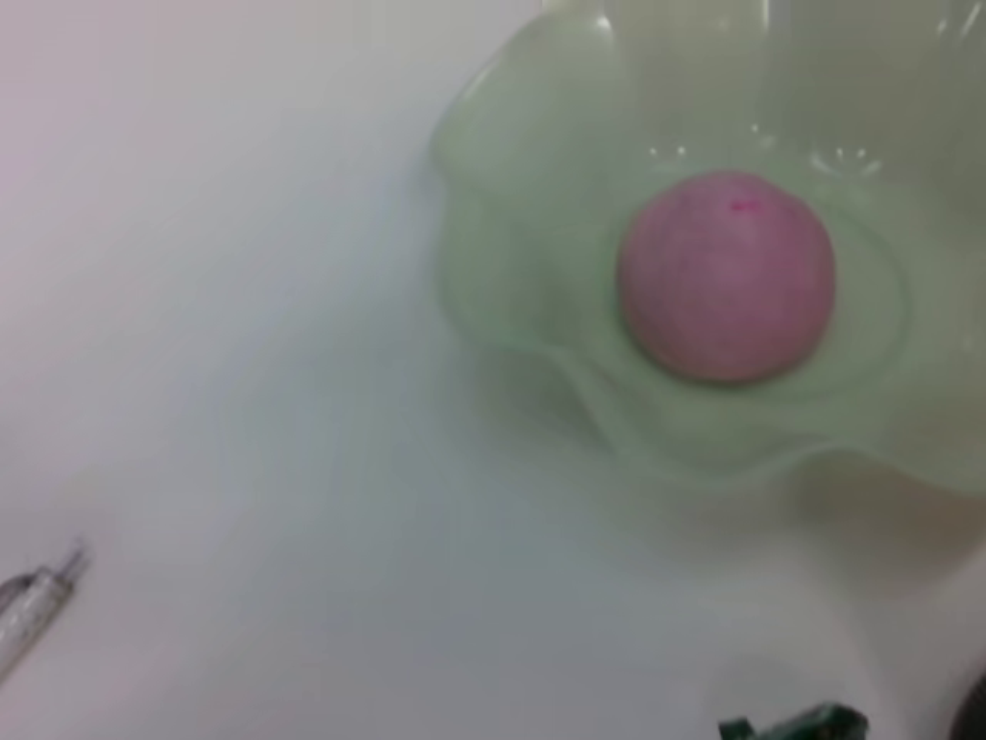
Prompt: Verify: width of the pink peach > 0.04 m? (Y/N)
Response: Y

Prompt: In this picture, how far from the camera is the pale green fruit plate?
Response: about 0.292 m

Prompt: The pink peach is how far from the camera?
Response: about 0.266 m

